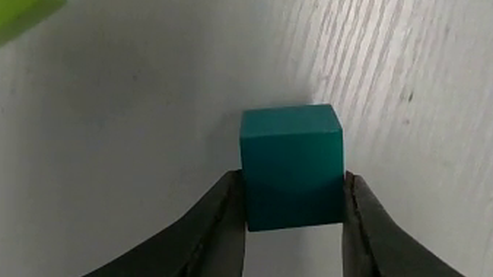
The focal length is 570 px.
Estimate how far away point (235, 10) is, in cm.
17.3
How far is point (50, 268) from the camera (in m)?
0.182
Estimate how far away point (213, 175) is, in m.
0.182
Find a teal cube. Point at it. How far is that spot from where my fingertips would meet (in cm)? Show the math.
Where the fingertips would meet: at (295, 189), depth ≈ 14.9 cm
Teal cube: at (292, 145), depth ≈ 13.8 cm
Forward = object depth - fingertip depth = 13.8 - 14.9 = -1.1 cm
Right of the fingertips ≈ 0.0 cm
Down from the fingertips ≈ -1.2 cm
Straight-line distance = sqrt(forward^2 + right^2 + down^2) = sqrt((-1.1)^2 + 0.0^2 + (-1.2)^2) = 1.6 cm
